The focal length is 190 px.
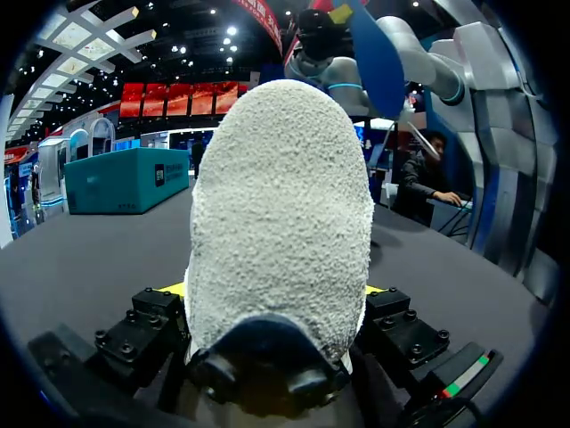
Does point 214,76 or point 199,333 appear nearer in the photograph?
point 199,333

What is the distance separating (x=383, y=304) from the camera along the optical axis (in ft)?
0.203

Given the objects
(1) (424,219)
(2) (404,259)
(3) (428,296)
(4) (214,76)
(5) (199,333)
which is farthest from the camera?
(4) (214,76)

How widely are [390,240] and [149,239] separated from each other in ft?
1.193

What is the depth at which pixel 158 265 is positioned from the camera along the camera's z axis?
16.8 centimetres

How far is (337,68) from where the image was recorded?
353mm

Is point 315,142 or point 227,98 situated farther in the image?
point 227,98

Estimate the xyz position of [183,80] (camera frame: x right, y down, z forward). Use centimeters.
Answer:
(-284.9, -397.0, 407.0)

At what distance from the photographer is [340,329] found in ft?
0.168

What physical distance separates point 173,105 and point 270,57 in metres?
3.224

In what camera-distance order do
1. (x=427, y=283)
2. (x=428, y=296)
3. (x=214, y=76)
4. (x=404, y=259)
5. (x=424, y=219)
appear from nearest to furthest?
(x=428, y=296)
(x=427, y=283)
(x=404, y=259)
(x=424, y=219)
(x=214, y=76)

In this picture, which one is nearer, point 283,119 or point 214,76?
point 283,119

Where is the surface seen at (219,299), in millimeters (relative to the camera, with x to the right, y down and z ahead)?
(-18, 25, 50)

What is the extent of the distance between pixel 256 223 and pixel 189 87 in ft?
20.322

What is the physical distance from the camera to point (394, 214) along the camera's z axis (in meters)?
0.409

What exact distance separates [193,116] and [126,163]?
18.011ft

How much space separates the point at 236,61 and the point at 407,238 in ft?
20.150

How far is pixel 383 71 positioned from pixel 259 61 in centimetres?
598.8

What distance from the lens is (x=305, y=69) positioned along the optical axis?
1.154 ft

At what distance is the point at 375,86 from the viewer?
0.209 m

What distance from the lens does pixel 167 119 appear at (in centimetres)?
430.7

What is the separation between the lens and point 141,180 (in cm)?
31.0

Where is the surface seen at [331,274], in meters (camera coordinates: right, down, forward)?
(0.015, 0.018, 0.052)
